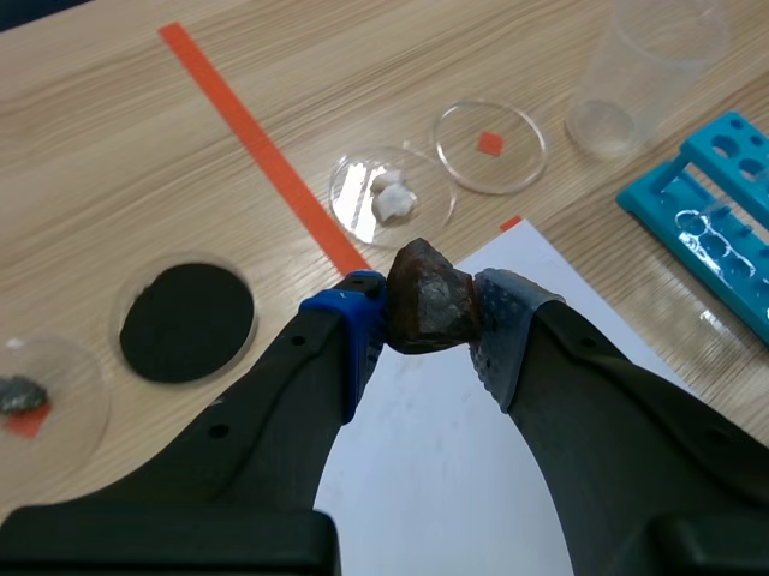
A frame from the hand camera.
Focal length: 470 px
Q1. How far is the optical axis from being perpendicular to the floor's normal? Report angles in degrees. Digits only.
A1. 65

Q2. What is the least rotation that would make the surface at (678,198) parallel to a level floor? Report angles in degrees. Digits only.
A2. 2

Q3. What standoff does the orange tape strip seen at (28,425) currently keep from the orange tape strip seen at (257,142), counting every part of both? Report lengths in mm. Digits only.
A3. 188

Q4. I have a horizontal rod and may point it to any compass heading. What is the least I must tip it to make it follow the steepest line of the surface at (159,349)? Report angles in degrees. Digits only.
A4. 2

